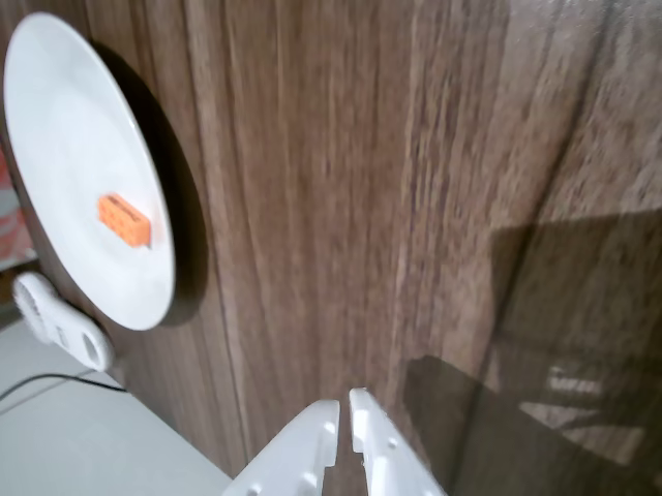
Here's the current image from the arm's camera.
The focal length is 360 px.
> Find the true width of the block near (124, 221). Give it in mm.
20 mm
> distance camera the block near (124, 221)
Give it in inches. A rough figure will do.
9 in
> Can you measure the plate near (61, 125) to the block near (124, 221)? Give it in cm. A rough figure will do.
9 cm
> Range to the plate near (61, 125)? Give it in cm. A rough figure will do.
25 cm
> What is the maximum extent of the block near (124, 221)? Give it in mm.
42 mm
